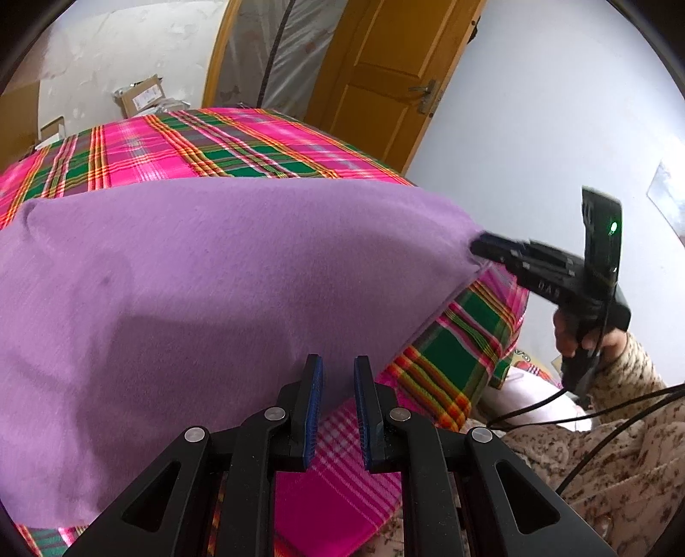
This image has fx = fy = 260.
Q: So how far away from us is the orange wooden door at (385, 85) in this picture?
A: I'd say 42.7 inches.
Q: Estimate how far from the lens the purple cloth at (222, 274) is.
A: Somewhere near 5.6 inches.
Q: State how much farther from the camera the spot at pixel (549, 187) is than the spot at pixel (527, 361).
A: It's 12.1 inches deeper.
Q: Which sits further from the lens, the spot at pixel (176, 392) or the spot at pixel (313, 85)?
A: The spot at pixel (313, 85), it's more distant.
